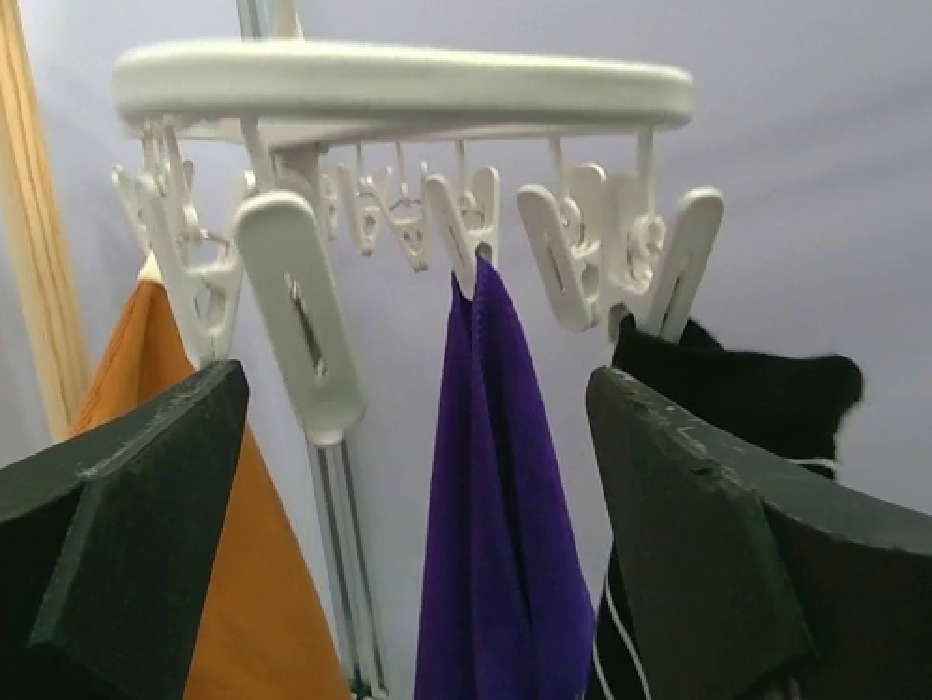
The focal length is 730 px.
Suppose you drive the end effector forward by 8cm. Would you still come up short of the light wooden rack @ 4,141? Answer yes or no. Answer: yes
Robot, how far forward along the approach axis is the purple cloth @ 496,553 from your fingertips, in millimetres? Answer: In the pointing direction, the distance still to close between the jaws and the purple cloth @ 496,553 is 21mm.
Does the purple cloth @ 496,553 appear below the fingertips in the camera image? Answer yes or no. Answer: Yes.
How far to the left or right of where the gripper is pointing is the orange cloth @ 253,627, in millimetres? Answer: The lateral move that lines the hand up with the orange cloth @ 253,627 is 67mm to the left.
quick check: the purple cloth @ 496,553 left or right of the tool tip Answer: Measured against the claw, the purple cloth @ 496,553 lies right.
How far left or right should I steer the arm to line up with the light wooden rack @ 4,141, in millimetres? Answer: The left/right gap between the gripper fingers and the light wooden rack @ 4,141 measures 197mm to the left.
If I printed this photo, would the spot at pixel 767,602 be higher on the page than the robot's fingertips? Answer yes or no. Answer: No.
